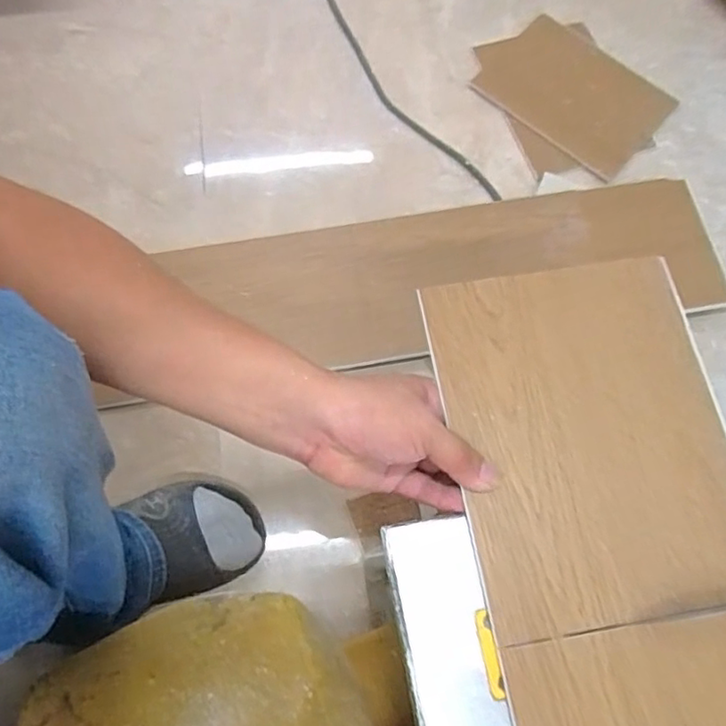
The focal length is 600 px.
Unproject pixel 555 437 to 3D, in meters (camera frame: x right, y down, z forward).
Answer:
(0.127, 0.049, 0.406)

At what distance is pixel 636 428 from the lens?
41.5cm

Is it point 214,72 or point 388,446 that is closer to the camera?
point 388,446

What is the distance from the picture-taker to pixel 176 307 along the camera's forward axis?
358 millimetres

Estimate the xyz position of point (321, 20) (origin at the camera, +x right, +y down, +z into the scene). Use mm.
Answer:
(-64, -521, 929)

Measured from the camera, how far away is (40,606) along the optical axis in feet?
0.772

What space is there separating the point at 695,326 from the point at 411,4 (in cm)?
63.0

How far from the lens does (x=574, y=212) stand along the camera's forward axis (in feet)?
2.625

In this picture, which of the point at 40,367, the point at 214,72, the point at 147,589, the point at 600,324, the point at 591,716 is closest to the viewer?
the point at 40,367

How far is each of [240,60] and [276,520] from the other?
0.660m

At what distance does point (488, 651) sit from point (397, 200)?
0.605 metres

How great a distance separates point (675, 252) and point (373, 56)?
0.512 metres

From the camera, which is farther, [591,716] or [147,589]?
[147,589]

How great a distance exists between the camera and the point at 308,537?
653 millimetres

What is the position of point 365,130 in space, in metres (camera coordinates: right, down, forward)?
(0.002, -0.323, 0.848)

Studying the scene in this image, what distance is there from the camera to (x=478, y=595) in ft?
1.218

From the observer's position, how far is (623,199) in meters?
0.804

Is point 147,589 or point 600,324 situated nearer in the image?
point 600,324

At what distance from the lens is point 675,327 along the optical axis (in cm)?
44.2

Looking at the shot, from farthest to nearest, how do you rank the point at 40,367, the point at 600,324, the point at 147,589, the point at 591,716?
the point at 147,589 → the point at 600,324 → the point at 591,716 → the point at 40,367

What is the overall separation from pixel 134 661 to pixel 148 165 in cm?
62.2

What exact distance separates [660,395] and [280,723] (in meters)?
0.335

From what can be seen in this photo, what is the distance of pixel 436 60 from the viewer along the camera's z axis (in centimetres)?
91.3
